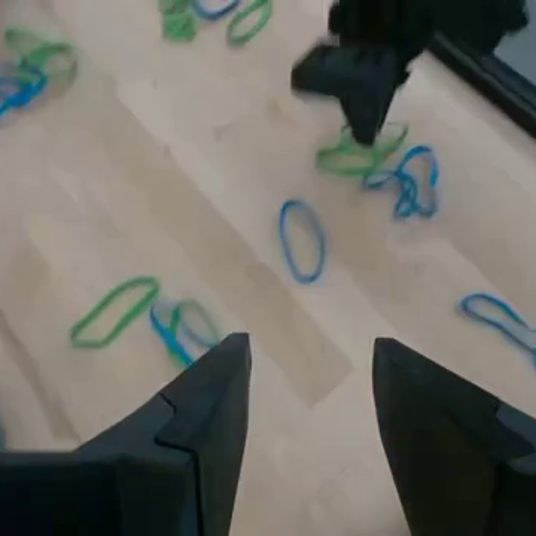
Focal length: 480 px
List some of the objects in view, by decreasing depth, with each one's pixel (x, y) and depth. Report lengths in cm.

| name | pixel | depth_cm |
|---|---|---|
| green rubber band | [33, 49] | 48.5 |
| blue rubber band | [408, 204] | 43.3 |
| green rubber band | [152, 283] | 38.5 |
| blue rubber band | [164, 332] | 36.6 |

